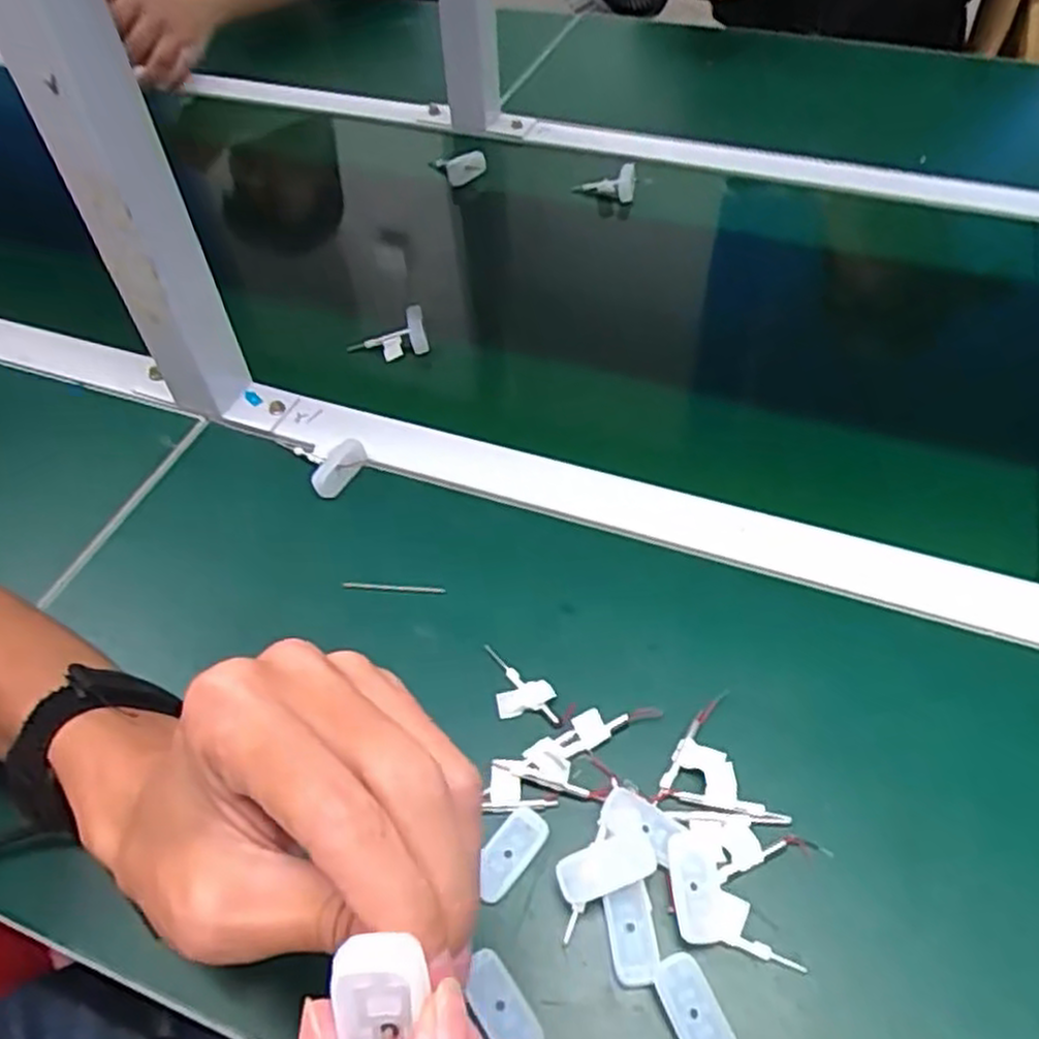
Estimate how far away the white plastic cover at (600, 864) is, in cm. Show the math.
Edges: (558, 886), (651, 846)
Actual size ≈ 4.5 cm
Size in pixels = √((651 − 558)² + (886 − 846)²) = 101 px
Focal length ≈ 790 px
Distance = focal length × actual size ÷ size in pixels = 790 × 4.5 ÷ 101 = 35.2 cm
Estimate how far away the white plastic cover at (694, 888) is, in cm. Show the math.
Edges: (684, 832), (707, 945)
Actual size ≈ 5.1 cm
Size in pixels = √((707 − 684)² + (945 − 832)²) = 115 px
Distance = focal length × actual size ÷ size in pixels = 790 × 5.1 ÷ 115 = 35.0 cm
